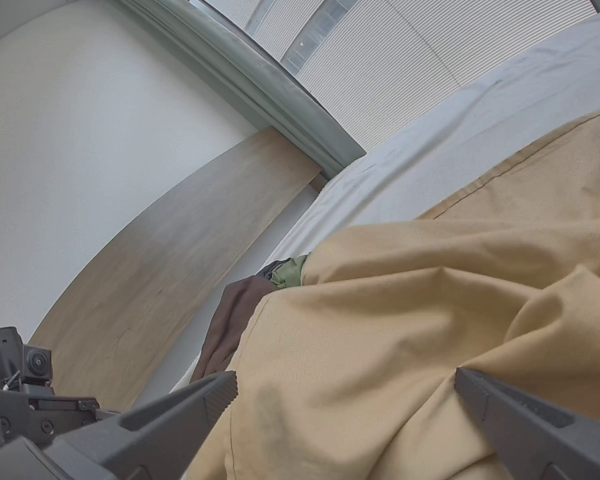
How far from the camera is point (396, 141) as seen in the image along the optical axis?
0.780 meters

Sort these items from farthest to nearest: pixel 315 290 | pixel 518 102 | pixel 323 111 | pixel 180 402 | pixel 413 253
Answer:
pixel 323 111 > pixel 518 102 > pixel 315 290 > pixel 413 253 > pixel 180 402

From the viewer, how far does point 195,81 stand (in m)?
1.232

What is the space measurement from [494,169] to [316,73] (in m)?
1.238

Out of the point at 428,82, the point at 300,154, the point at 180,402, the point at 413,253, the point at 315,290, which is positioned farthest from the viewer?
the point at 300,154

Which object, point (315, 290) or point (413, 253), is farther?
point (315, 290)

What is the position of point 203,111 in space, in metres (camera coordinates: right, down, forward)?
(-0.545, -0.695, 1.186)

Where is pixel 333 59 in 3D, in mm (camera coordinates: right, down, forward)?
(129, -910, 1014)

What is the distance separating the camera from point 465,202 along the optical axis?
19.5cm

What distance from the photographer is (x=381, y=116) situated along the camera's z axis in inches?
40.20

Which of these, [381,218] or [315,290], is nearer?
[315,290]

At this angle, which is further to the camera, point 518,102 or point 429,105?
point 429,105

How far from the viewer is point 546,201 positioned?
0.108m

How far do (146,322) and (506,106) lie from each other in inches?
41.18

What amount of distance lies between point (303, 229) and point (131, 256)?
608mm

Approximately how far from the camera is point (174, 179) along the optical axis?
0.964 m

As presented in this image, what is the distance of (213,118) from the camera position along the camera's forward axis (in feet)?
3.953

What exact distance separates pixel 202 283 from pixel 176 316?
0.475 feet

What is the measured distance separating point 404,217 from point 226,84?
4.474ft

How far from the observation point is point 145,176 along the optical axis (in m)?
0.909

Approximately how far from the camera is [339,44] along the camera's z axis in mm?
949

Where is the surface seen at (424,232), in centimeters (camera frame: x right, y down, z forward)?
(9.1, -0.6, 15.7)

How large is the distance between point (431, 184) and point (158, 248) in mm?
861
